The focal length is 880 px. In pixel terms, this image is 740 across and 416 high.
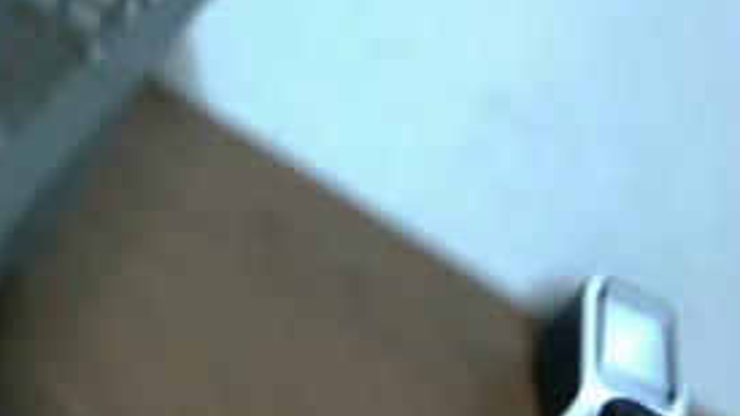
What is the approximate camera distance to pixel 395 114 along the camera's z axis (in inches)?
29.31

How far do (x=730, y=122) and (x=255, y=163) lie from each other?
363mm

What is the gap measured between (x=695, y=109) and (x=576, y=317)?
6.98 inches

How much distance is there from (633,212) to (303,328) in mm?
292

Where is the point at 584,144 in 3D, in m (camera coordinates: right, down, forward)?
(0.164, -0.051, 0.725)

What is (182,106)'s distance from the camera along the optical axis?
2.451 feet

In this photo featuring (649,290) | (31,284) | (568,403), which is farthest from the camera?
(649,290)

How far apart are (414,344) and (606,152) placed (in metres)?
0.213

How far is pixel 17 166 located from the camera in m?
0.215

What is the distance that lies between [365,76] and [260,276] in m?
0.194

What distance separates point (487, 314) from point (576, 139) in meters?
0.161

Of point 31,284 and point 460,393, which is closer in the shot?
point 31,284

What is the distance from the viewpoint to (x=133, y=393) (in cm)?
52.0

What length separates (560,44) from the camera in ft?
2.238

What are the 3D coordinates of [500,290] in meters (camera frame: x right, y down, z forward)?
(0.108, 0.070, 0.798)

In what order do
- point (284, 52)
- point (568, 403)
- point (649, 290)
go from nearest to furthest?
point (568, 403), point (284, 52), point (649, 290)

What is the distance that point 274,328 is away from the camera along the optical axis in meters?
0.620

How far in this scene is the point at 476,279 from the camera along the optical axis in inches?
31.19

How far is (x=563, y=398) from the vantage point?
685 millimetres

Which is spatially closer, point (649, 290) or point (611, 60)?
point (611, 60)

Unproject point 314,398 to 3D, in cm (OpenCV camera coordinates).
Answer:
(-3.9, 12.6, 59.6)

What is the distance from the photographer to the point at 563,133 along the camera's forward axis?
0.724m
